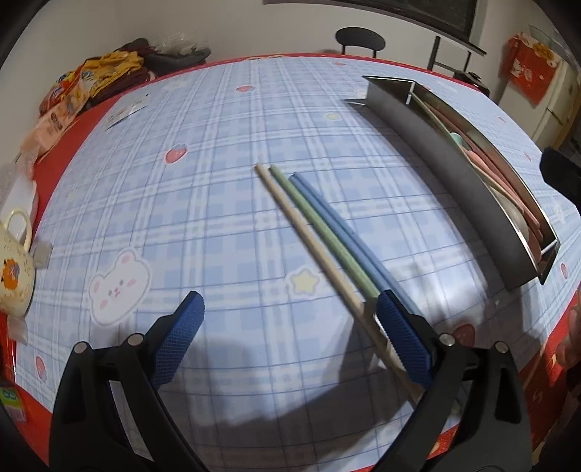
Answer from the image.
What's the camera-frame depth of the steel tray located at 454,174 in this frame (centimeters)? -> It's roughly 15.3 centimeters from the lens.
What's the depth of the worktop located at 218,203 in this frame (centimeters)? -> It's roughly 16.0 centimeters from the lens.
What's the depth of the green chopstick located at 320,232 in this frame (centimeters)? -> It's roughly 14.6 centimeters from the lens.
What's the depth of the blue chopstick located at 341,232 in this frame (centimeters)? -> It's roughly 14.4 centimeters from the lens.
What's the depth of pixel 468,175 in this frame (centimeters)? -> It's roughly 13.6 centimeters from the lens.
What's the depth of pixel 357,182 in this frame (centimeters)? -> It's roughly 17.0 centimeters from the lens.
